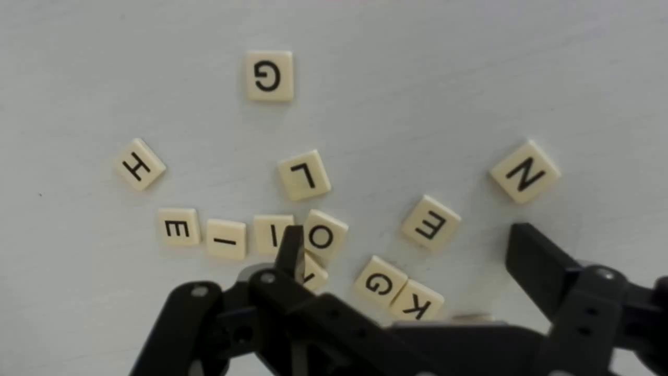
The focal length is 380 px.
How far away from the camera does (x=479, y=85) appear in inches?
5.61

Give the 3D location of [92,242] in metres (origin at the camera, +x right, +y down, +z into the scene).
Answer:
(-0.126, 0.027, 0.198)

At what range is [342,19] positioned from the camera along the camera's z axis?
5.63 inches

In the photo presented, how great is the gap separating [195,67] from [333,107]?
6.0 centimetres

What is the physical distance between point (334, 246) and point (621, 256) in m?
0.117

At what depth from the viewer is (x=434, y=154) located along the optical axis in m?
0.154

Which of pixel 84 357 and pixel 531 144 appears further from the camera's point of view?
pixel 84 357

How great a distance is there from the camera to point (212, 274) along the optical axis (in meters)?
0.192

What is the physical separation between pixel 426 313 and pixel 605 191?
88 millimetres

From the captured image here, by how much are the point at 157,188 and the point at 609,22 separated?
0.191 metres

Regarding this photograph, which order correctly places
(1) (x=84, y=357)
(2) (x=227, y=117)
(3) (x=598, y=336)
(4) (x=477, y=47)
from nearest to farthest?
(3) (x=598, y=336)
(4) (x=477, y=47)
(2) (x=227, y=117)
(1) (x=84, y=357)

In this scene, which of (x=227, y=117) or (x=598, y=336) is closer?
(x=598, y=336)

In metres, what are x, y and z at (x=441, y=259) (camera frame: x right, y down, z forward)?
(0.046, 0.030, 0.168)

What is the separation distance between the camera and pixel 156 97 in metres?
0.165

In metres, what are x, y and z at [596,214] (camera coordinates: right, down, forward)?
(0.102, 0.010, 0.151)

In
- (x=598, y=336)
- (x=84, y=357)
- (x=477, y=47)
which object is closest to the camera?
(x=598, y=336)

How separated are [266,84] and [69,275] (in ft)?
0.516

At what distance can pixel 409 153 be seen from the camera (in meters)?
0.155

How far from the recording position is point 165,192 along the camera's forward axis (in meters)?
0.180

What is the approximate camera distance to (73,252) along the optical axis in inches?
7.98

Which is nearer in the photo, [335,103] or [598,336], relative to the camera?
[598,336]

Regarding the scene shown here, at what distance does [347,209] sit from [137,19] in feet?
0.381

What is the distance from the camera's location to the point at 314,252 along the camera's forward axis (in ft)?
0.576
